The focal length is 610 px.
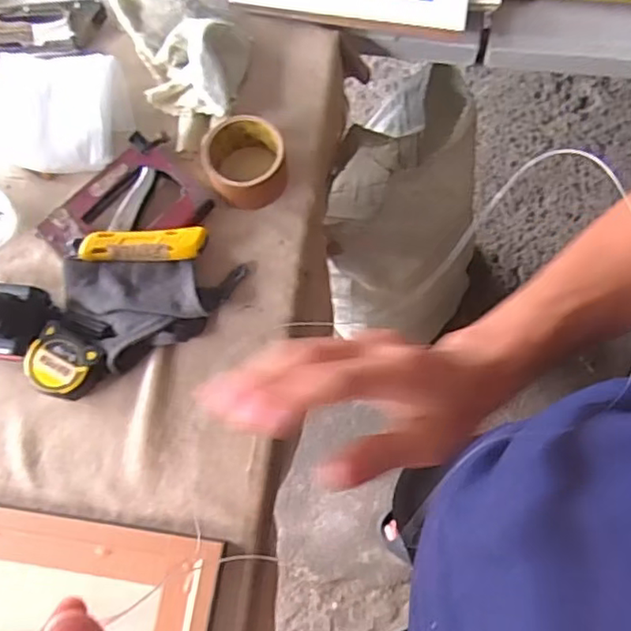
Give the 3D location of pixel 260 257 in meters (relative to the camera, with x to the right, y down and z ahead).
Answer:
(-0.060, -0.061, 0.679)

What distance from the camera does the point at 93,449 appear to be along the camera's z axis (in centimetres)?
61.5

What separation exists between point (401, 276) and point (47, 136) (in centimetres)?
52.3

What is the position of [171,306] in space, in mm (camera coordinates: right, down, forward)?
(-147, -8, 634)

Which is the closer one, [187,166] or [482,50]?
[187,166]

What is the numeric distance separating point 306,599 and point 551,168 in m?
1.23

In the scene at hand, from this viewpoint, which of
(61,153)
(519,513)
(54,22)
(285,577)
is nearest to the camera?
(519,513)

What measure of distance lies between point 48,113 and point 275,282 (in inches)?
12.70

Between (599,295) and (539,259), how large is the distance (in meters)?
1.21

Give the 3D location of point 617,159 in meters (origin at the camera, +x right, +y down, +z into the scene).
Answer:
(0.791, -0.402, 1.602)

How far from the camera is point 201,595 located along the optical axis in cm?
55.2

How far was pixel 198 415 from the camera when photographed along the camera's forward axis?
62.1 centimetres

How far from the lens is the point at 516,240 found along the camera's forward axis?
1.52 m

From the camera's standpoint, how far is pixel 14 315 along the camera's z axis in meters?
0.62

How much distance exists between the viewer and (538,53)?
2.603 ft

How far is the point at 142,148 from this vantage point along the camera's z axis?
71.0 centimetres

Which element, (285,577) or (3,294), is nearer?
(3,294)

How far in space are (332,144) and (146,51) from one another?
24.3 cm

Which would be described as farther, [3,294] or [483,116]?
[483,116]

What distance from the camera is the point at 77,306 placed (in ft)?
2.12

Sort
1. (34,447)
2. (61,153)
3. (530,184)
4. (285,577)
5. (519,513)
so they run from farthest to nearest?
(530,184) → (285,577) → (61,153) → (34,447) → (519,513)

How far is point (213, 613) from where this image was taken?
1.805ft
